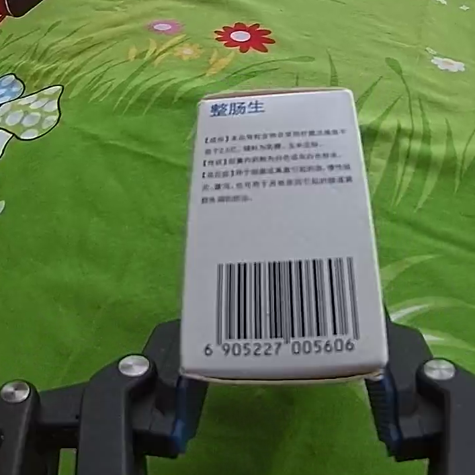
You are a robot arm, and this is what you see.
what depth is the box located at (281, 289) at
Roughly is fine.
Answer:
76 mm
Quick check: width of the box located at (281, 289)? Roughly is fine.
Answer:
38 mm
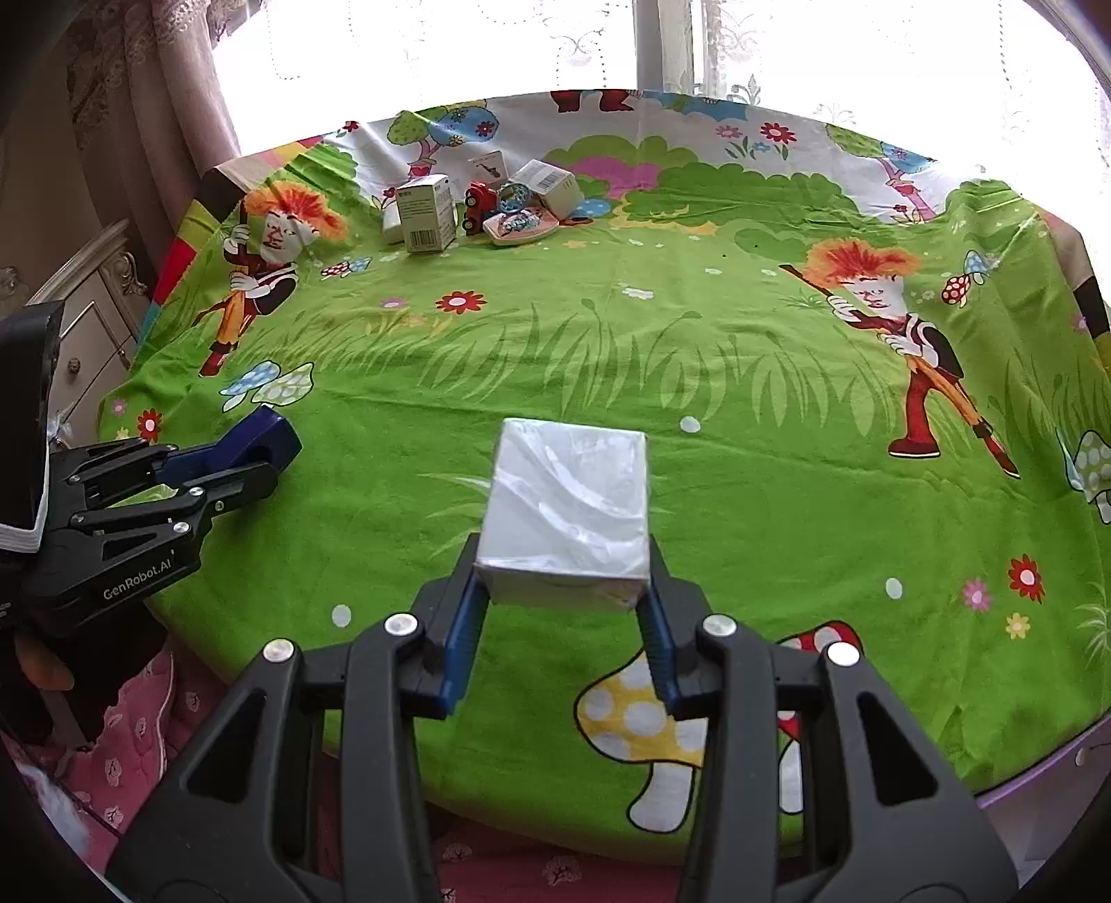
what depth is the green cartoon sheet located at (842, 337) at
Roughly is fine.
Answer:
240 mm
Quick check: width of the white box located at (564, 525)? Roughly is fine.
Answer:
37 mm
